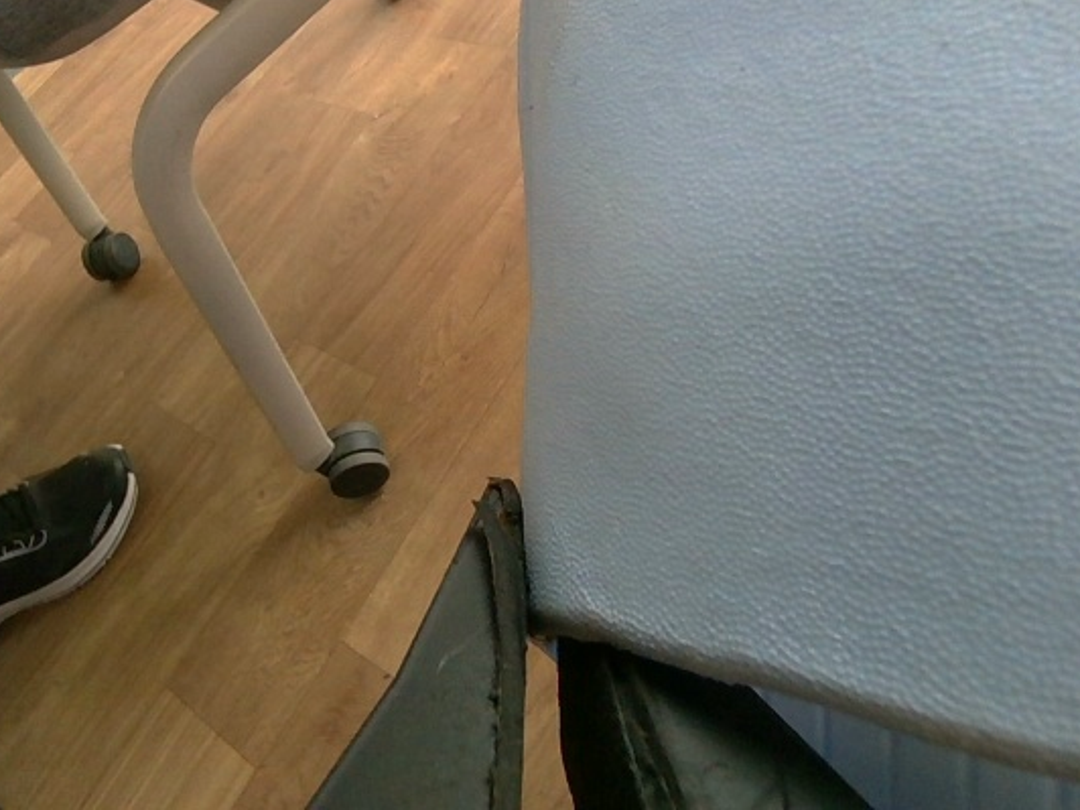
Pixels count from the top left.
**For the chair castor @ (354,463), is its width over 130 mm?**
no

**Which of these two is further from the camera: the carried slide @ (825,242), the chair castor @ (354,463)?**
the chair castor

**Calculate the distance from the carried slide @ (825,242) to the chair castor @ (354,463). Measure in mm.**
609 mm

